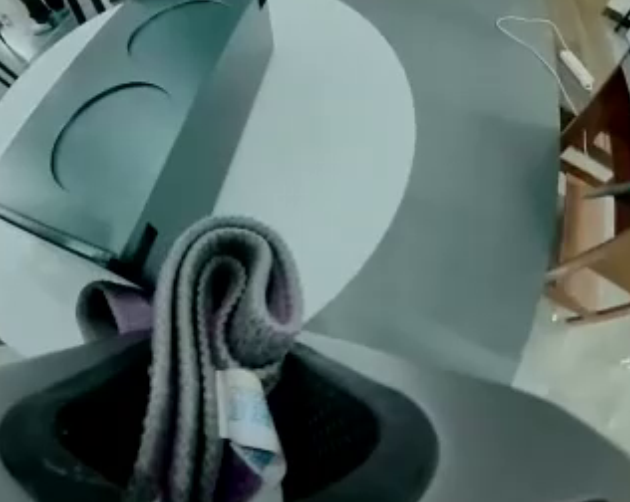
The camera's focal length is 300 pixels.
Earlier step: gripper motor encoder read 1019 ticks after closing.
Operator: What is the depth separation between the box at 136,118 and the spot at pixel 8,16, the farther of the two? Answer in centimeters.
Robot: 117.0
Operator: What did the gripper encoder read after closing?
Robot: 1019 ticks
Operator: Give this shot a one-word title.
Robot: Folded
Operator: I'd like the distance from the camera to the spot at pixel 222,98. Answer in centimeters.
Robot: 16.6
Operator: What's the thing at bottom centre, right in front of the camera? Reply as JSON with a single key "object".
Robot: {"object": "folded grey and purple cloth"}
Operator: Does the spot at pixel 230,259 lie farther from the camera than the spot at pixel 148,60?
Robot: No
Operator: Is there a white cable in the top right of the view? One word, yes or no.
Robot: Yes
